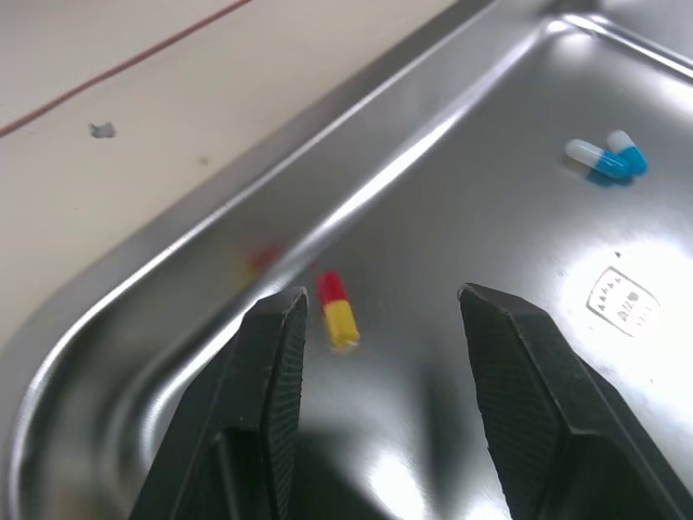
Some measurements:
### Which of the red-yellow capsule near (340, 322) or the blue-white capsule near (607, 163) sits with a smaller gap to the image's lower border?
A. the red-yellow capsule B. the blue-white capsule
A.

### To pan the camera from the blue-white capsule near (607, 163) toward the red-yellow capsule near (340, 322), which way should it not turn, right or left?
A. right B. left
A.

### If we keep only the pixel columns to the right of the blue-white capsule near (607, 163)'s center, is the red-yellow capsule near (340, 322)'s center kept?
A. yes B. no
B.

